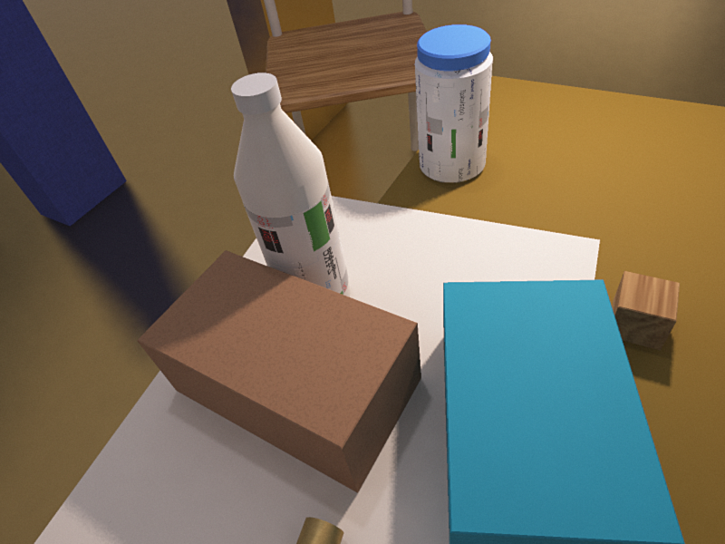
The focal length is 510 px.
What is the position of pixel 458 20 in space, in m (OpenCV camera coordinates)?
(0.464, -1.220, 2.461)

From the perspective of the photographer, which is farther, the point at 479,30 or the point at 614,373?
the point at 479,30

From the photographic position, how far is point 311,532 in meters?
0.316

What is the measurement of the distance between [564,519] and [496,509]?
0.112ft

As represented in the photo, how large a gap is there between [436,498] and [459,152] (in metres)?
0.340

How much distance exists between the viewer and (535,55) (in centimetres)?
213.3

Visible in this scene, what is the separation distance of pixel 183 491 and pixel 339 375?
15.3 centimetres

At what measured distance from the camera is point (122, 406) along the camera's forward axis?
48.18 inches

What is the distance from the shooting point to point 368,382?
12.85 inches

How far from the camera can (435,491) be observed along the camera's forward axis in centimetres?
34.9

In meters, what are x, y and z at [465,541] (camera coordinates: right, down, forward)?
(0.056, 0.146, 0.275)

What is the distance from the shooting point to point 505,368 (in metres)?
0.325

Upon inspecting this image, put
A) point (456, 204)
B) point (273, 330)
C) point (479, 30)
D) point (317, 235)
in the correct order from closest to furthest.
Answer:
point (273, 330) → point (317, 235) → point (479, 30) → point (456, 204)

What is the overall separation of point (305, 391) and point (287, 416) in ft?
0.065

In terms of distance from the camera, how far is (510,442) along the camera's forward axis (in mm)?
293

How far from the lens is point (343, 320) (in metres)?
0.362

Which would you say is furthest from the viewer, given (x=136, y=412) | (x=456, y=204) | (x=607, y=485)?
(x=456, y=204)

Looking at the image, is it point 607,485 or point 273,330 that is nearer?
point 607,485

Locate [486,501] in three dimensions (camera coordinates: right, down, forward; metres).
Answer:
(0.067, 0.124, 0.273)

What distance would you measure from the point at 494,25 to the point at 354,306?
2.404 meters

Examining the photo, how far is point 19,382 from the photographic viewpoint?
51.64 inches

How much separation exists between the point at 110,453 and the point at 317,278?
8.37 inches

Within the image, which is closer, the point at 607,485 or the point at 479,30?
the point at 607,485
